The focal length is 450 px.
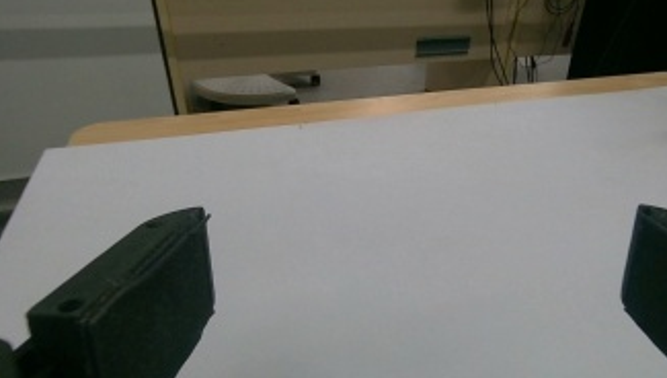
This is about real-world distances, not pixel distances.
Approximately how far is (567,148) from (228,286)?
30.2 centimetres

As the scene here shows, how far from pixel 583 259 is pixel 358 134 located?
0.684 feet

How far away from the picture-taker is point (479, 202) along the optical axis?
0.302m

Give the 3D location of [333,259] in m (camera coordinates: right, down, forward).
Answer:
(0.001, 0.040, 0.253)

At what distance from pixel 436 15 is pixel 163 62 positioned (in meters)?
0.874

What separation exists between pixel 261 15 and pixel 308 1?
0.147m

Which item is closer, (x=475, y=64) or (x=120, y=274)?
(x=120, y=274)

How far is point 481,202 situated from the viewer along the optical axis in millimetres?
302

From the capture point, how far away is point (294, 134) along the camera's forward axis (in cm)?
39.0

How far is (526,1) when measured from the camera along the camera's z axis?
4.997ft

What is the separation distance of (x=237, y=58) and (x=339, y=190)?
46.81 inches

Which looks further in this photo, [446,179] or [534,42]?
[534,42]

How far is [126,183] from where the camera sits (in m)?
0.322

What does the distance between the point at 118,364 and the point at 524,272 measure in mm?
227

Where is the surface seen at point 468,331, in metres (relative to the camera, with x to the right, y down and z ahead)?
(0.065, 0.069, 0.208)

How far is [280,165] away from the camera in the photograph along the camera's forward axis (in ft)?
1.134

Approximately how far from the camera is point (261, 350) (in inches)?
7.95

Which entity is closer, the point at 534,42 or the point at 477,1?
the point at 477,1

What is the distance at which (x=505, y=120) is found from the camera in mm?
423

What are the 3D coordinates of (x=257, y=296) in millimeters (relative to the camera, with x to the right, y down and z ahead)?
(-38, 55, 230)

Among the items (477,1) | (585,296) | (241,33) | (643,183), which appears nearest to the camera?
(585,296)

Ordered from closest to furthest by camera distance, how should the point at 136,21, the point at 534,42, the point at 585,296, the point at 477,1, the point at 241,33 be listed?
the point at 585,296
the point at 136,21
the point at 241,33
the point at 477,1
the point at 534,42

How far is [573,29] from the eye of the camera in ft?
5.358
